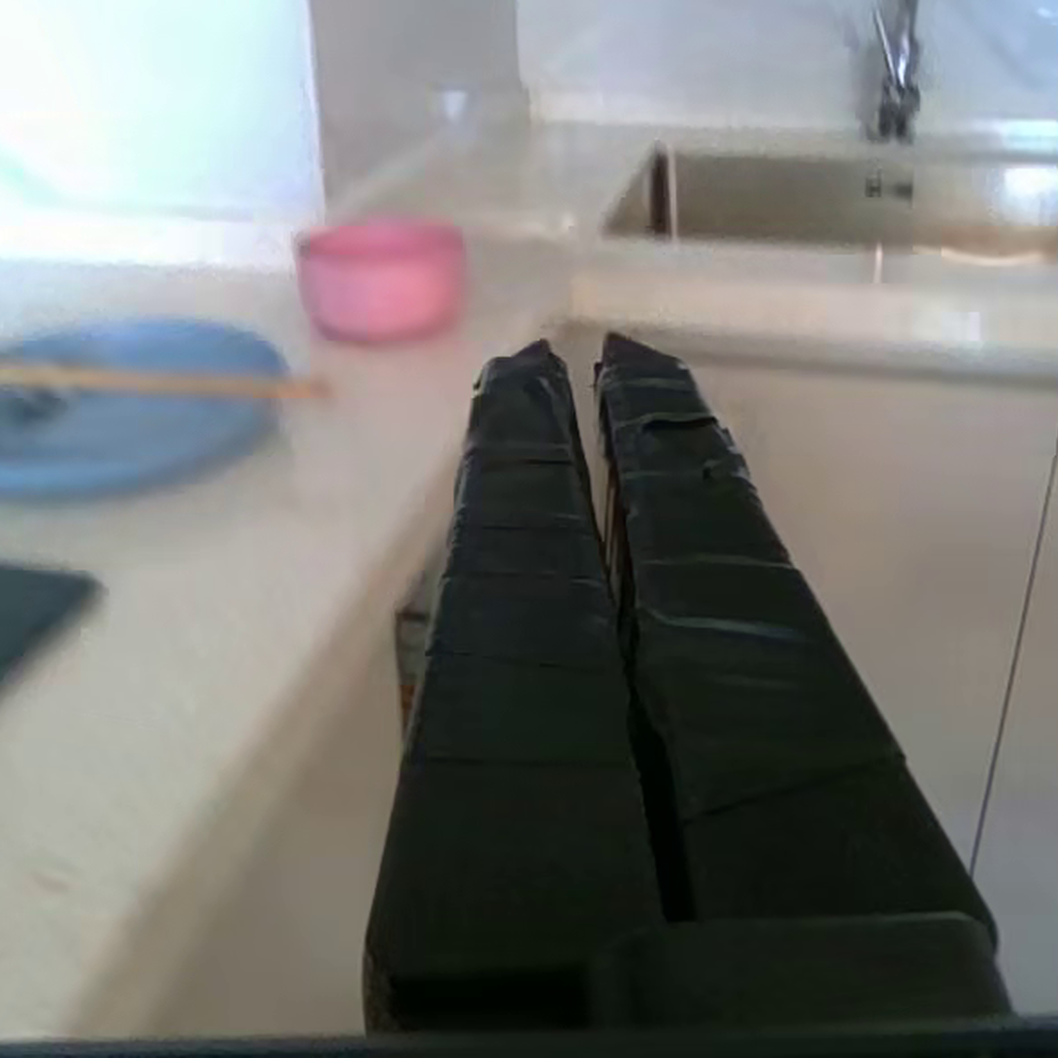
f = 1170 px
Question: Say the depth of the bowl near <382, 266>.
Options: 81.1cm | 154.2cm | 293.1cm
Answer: 81.1cm

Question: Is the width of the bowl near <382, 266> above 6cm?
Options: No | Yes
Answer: Yes

